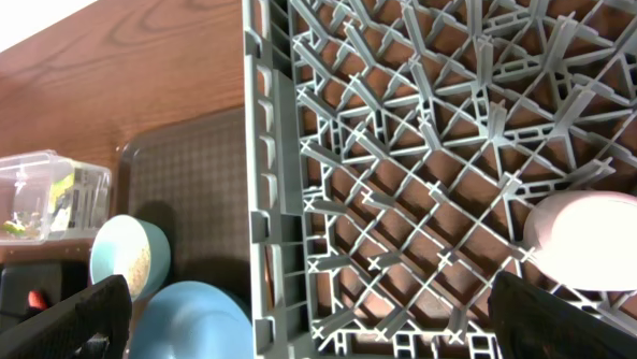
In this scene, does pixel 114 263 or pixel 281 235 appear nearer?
pixel 281 235

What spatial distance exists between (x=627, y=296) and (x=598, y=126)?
0.446 feet

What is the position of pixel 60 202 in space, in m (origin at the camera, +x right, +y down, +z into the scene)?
(-0.363, 0.033, 0.480)

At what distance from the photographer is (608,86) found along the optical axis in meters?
0.285

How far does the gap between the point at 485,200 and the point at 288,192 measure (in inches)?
7.55

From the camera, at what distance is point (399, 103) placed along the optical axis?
366mm

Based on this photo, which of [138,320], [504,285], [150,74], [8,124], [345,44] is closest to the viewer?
[504,285]

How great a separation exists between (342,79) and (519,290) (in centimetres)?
35.3

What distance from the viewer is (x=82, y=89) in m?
0.639

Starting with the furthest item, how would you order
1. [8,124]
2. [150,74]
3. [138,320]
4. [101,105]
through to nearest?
[8,124]
[101,105]
[150,74]
[138,320]

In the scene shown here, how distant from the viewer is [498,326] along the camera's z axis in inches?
3.52

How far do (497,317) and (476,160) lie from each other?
26.6 centimetres

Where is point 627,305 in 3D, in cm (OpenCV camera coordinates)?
(23.7, 9.7, 27.1)

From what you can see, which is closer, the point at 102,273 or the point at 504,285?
the point at 504,285

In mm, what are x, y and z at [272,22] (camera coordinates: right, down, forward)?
(-54, -185, 405)

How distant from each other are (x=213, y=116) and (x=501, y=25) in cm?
36.3

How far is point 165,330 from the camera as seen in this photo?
44.6 centimetres

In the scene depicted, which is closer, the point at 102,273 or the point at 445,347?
the point at 445,347

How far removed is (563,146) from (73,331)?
0.353 meters

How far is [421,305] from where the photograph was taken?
0.337 metres

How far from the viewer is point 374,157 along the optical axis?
0.366 meters

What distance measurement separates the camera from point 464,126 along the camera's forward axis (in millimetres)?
339

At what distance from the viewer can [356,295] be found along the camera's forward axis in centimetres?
36.5
